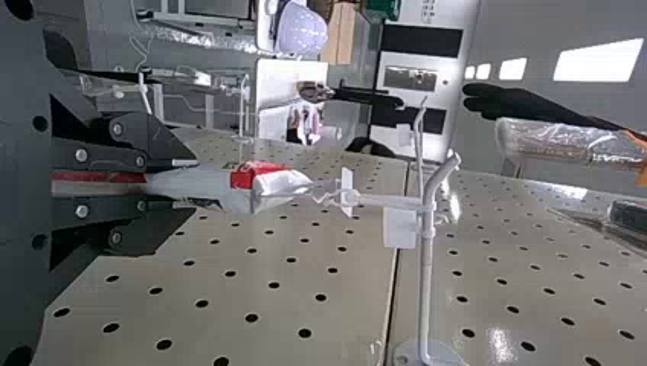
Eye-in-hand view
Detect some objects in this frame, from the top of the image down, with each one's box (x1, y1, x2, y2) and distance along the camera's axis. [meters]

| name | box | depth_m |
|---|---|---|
| clear plastic package | [496, 117, 647, 171] | 0.250 |
| white metal stand | [418, 156, 461, 364] | 0.125 |

